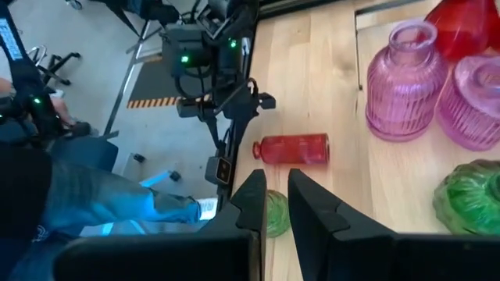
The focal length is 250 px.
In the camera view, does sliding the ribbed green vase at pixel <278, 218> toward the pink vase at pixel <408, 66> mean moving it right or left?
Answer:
right
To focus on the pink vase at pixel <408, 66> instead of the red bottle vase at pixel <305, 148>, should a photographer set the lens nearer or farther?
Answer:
nearer
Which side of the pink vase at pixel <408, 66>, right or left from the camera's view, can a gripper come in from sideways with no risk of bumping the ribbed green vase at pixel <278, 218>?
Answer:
right
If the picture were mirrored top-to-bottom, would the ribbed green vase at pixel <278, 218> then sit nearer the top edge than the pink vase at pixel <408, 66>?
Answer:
yes
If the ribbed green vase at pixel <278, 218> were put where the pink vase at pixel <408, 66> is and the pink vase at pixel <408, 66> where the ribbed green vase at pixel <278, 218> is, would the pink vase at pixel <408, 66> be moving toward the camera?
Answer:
no
